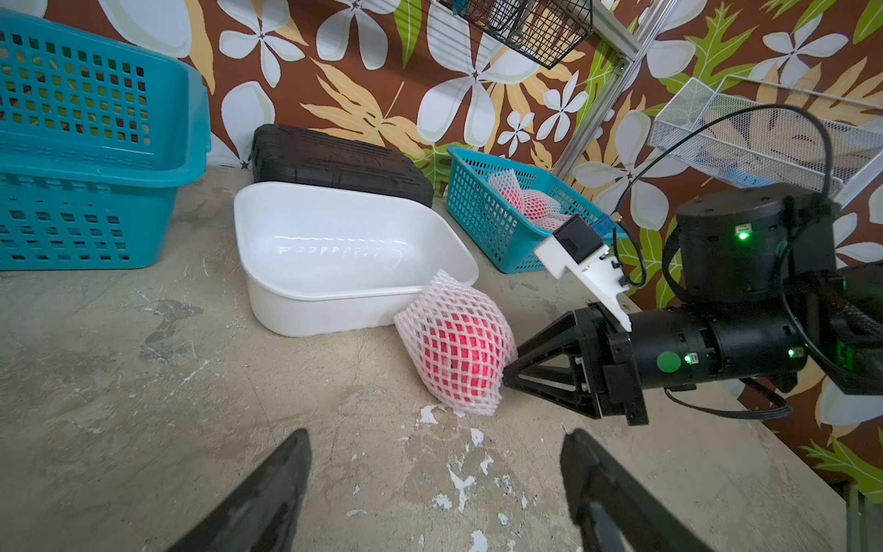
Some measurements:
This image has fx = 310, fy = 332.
How far sideways must you move the gripper to be aligned with the black case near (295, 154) (millimetres)? Spell it out.

Left one hundred seventy-nine millimetres

How far should the hand move laterally to line up with the white rectangular plastic tub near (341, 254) (millimetres)? Spell it out.

Left one hundred twenty-one millimetres

What vertical correction in the tool frame aligns the tool tip with the black case (millimetres)? Spell it out.

Up thirty-seven millimetres

How far forward must the end effector still travel before its fingertips draw level with the black case (millimetres)? Spell it out.

Three hundred forty-five millimetres

Is the white rectangular plastic tub beyond where the jaws end up after a 100 millimetres advance along their pointing direction? Write 1 for yes and 0 for no.

1

